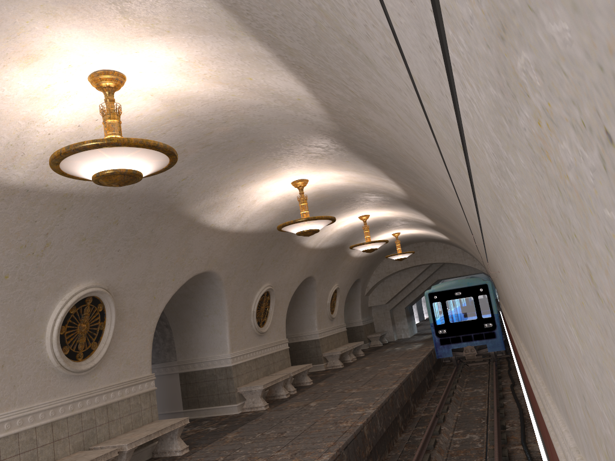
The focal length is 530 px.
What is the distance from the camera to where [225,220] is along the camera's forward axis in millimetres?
9272

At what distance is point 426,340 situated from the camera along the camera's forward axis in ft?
70.5

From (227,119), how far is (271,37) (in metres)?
2.70

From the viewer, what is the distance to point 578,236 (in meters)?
0.46

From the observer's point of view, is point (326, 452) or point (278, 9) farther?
point (326, 452)

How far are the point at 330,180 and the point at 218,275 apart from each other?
2972mm

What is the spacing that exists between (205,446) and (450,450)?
4659 mm

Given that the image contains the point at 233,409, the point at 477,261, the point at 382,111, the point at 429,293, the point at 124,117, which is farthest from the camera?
the point at 477,261

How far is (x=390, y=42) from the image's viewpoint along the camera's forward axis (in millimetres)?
1298

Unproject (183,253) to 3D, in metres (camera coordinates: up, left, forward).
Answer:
(-0.38, 2.07, 8.89)

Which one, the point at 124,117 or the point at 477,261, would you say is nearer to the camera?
the point at 124,117

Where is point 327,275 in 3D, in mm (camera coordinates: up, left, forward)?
(-1450, -624, 17036)

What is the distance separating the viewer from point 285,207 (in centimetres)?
1043

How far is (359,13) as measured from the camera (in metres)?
1.42

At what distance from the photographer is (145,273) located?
8213 mm

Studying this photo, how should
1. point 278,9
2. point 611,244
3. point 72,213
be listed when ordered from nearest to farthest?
point 611,244, point 278,9, point 72,213

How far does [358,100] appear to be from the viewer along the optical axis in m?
3.51

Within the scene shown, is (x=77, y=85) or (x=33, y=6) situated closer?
(x=33, y=6)

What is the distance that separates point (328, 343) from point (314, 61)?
1514 centimetres

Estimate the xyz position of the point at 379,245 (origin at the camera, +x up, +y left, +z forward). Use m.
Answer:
(-0.38, -1.81, 13.36)

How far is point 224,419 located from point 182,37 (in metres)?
8.48

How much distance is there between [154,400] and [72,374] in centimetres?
189

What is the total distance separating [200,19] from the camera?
3406 millimetres
